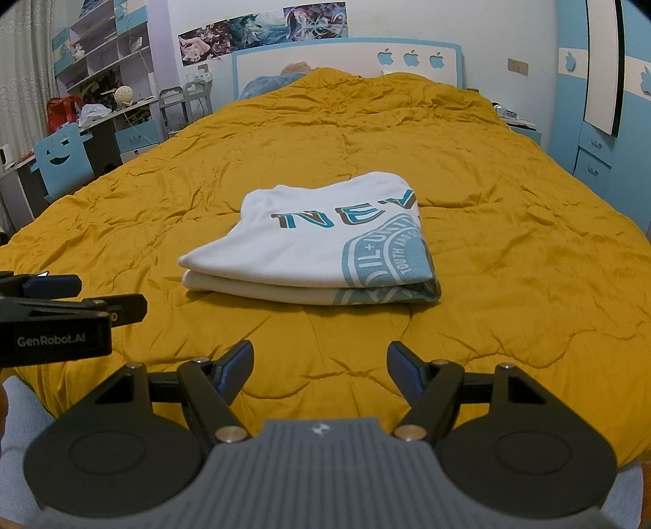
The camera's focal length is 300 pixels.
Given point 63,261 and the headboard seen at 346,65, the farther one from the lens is the headboard seen at 346,65.
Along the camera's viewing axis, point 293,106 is 130.5 centimetres out.
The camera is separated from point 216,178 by 65.0 centimetres.
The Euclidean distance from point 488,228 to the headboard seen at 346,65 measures 181.5 centimetres.
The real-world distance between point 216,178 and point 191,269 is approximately 45.2 centimetres.
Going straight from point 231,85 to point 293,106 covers 99.2 centimetres.
